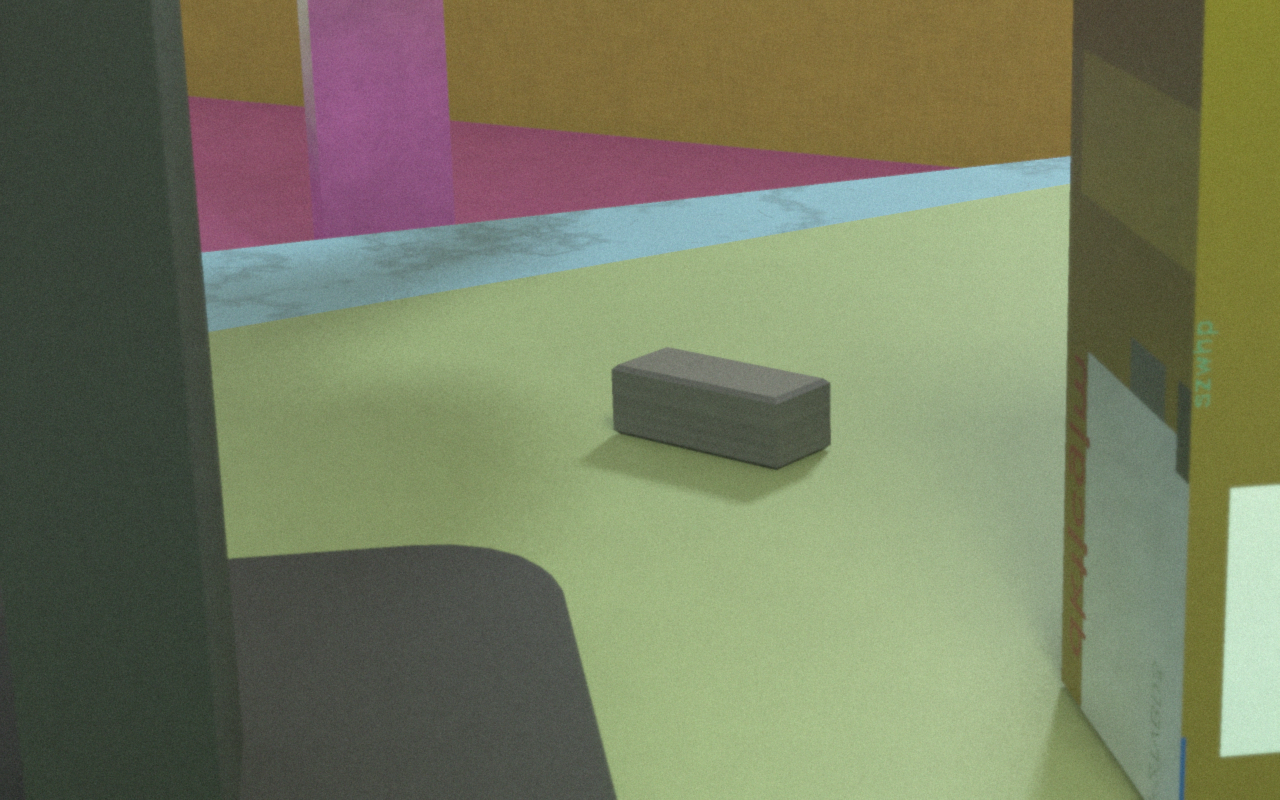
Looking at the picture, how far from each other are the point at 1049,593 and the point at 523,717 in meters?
0.116

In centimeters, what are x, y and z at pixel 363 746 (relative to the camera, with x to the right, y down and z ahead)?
(-4.2, 5.3, 38.3)

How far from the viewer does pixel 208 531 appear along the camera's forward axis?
33.9cm

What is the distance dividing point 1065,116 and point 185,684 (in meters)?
3.740

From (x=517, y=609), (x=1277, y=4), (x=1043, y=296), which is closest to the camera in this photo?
(x=1277, y=4)

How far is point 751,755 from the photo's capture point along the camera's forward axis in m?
0.399

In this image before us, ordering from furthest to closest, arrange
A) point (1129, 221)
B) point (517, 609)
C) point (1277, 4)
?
1. point (517, 609)
2. point (1129, 221)
3. point (1277, 4)

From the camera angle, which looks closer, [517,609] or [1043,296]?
[517,609]

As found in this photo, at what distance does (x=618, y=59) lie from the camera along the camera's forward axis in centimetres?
438.8

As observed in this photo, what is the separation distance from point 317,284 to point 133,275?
0.390 meters

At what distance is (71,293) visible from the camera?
309 millimetres

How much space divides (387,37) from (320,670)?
3.024 metres

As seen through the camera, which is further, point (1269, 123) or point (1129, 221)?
point (1129, 221)

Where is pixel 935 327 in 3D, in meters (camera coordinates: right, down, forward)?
(0.074, -0.018, 0.634)

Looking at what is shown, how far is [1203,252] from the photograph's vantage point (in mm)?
338

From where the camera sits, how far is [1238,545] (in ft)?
1.152

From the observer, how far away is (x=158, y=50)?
12.07 inches

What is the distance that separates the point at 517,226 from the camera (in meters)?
0.757

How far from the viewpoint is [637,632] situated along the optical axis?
0.449 meters

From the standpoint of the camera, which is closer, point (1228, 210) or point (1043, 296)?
point (1228, 210)

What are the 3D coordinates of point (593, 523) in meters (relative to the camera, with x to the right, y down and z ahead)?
(-0.009, 0.025, 0.504)

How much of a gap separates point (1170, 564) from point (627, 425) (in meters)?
0.213

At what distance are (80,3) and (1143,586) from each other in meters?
0.175
